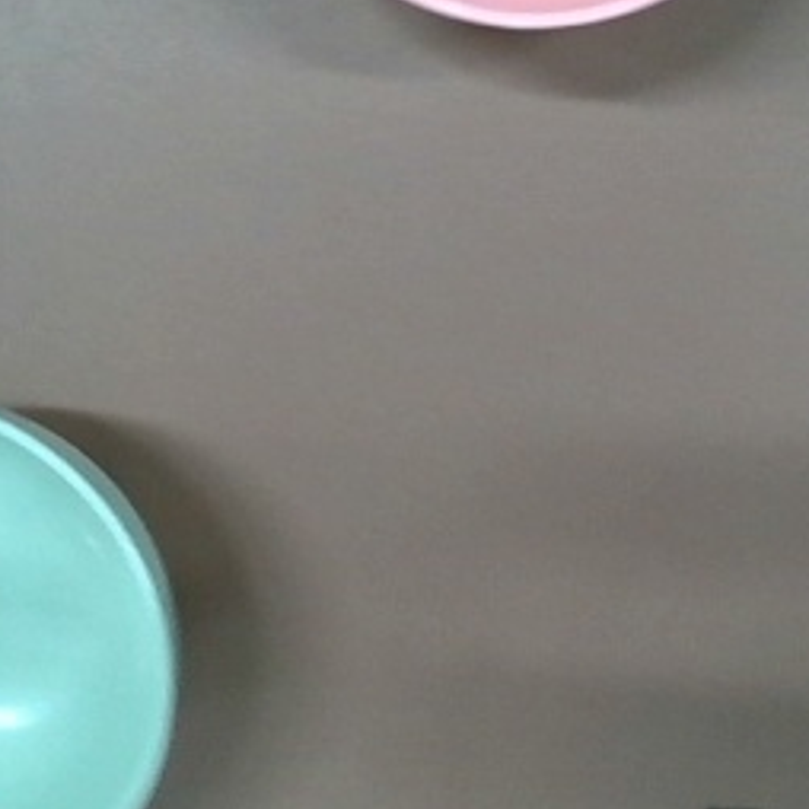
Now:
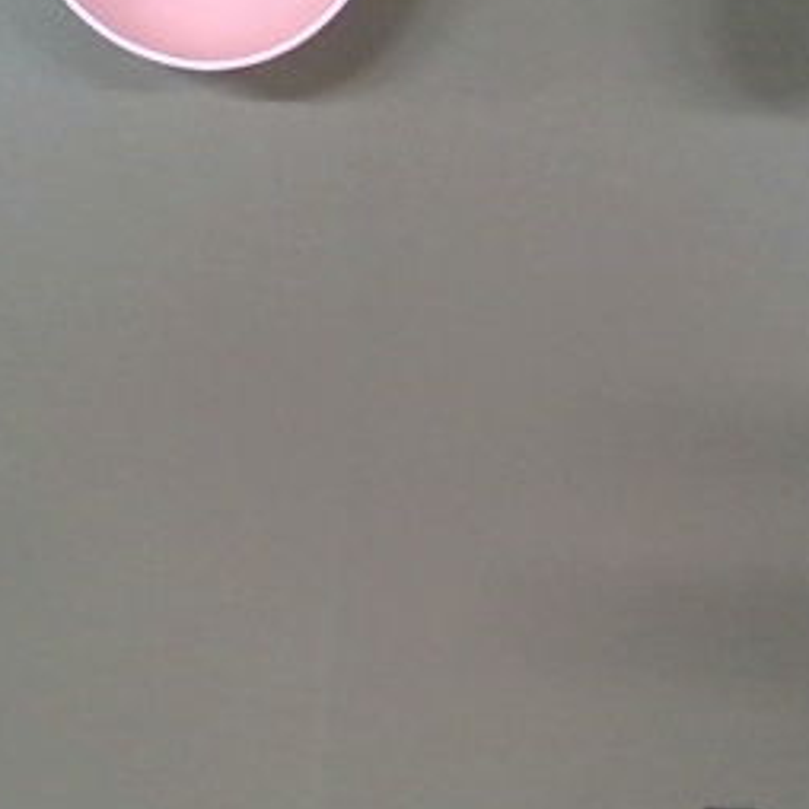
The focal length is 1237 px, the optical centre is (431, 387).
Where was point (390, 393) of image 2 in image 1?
[734, 563]
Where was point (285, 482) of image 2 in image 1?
[555, 693]
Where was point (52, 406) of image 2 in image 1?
[200, 555]
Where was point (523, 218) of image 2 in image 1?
out of view
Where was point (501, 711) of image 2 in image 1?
out of view
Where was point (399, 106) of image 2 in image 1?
[788, 111]
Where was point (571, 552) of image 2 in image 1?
out of view
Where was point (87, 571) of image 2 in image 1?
out of view
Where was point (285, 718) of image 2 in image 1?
out of view
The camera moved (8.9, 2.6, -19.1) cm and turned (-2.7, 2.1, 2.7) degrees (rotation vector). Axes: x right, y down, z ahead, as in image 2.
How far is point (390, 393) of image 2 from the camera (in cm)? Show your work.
Match in image 1: (734, 563)
Lens distortion: small
Without the rotation = (734, 563) rotated by (2.7, -2.1, -2.7) degrees = (691, 490)
Parallax in x = 691 - 390 = 301 px
Pixels from centre = 691 - 431 = 260 px
Depth = (focal length * move right - pixels from centre * move ahead) / parallax = (1237 * 8.9 - 260 * (-19.1)) / 301 = (11009.3 - (-4966)) / 301 = 15975.3 / 301 = 53.1 cm
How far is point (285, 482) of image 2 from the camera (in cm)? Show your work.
Match in image 1: (555, 693)
Lens distortion: small
Without the rotation = (555, 693) rotated by (2.7, -2.1, -2.7) degrees = (521, 626)
Parallax in x = 521 - 285 = 236 px
Pixels from centre = 521 - 431 = 90 px
Depth = (focal length * move right - pixels from centre * move ahead) / parallax = (1237 * 8.9 - 90 * (-19.1)) / 236 = (11009.3 - (-1719)) / 236 = 12728.3 / 236 = 53.9 cm
